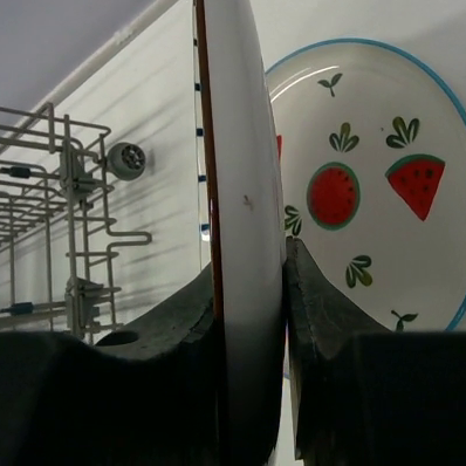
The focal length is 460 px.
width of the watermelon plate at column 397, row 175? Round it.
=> 3cm.
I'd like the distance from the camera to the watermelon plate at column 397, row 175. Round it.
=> 26cm.
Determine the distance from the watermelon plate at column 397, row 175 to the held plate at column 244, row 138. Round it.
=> 18cm.
